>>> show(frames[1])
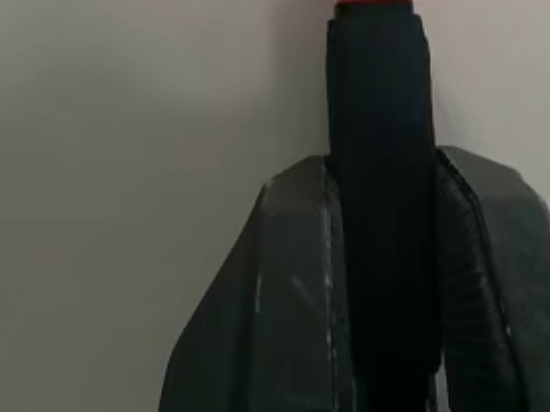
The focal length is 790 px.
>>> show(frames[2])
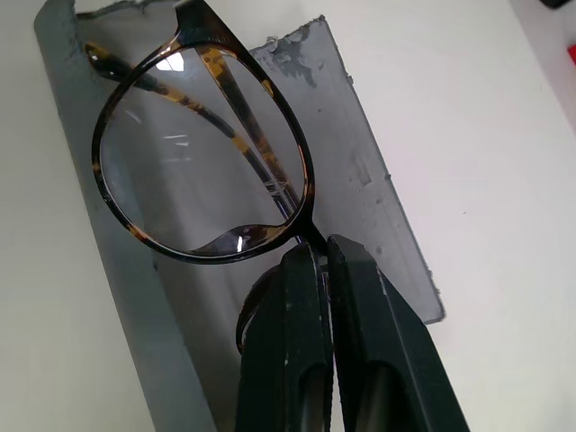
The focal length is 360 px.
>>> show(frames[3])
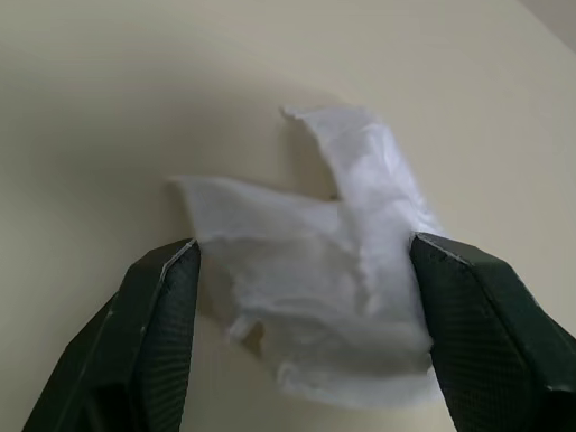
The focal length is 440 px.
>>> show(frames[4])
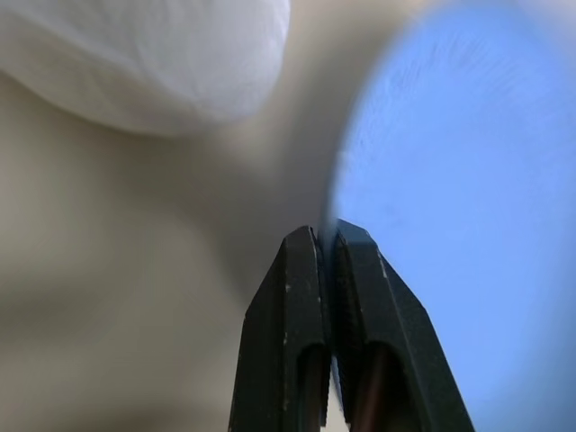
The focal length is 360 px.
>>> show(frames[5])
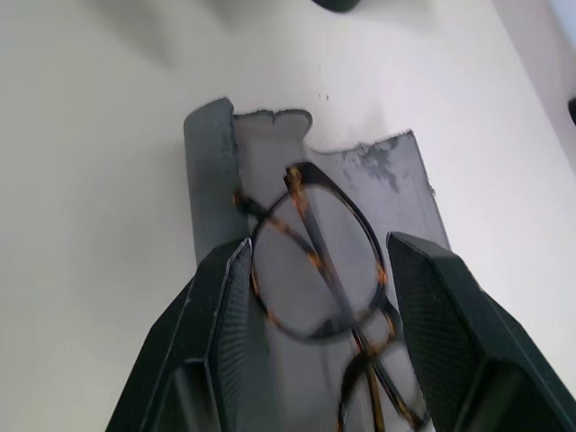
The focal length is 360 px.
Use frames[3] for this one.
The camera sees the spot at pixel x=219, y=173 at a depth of 11.7 centimeters.
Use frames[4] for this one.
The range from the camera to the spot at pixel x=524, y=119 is 16.3 centimeters.
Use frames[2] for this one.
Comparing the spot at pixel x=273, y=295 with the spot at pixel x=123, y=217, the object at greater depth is the spot at pixel x=123, y=217.
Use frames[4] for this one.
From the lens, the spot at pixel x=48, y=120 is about 8.5 centimeters away.
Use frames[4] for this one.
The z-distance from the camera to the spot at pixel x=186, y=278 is 10.1 centimeters.
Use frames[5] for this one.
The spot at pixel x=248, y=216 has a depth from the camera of 11.3 centimeters.
